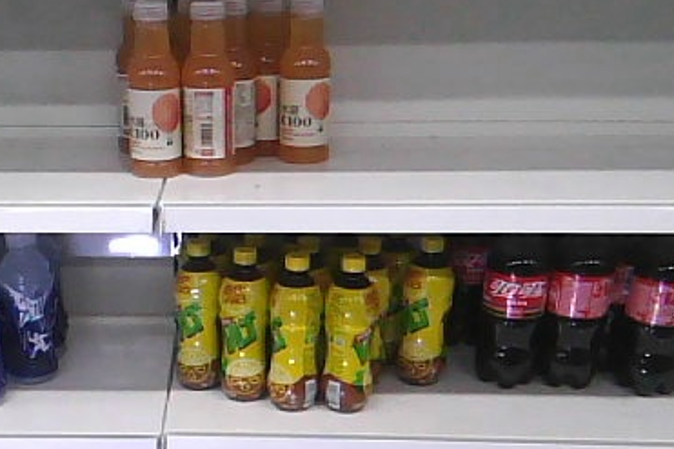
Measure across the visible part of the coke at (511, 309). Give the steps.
Real size ≈ 7.4 cm
Endpoints: (482, 306), (542, 313)
Size in the image = √((542 − 482)² + (313 − 306)²) = 60 px
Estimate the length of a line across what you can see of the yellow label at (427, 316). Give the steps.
Real size ≈ 12.3 cm
Endpoints: (426, 359), (429, 270)
Size in the image = √((429 − 426)² + (359 − 270)²) = 89 px
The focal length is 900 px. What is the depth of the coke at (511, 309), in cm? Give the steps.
Distance from the camera = focal length × real size / size in the image = 900 × 7.4 / 60 = 111.0 cm
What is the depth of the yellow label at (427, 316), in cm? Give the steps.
Distance from the camera = focal length × real size / size in the image = 900 × 12.3 / 89 = 124.4 cm
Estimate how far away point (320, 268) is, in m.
1.122
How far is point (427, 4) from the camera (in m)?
1.213
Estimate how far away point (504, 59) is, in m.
1.233
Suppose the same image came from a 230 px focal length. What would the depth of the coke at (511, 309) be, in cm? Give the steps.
Distance from the camera = focal length × real size / size in the image = 230 × 7.4 / 60 = 28.4 cm
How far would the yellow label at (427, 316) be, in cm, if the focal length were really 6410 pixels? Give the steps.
Distance from the camera = focal length × real size / size in the image = 6410 × 12.3 / 89 = 885.9 cm
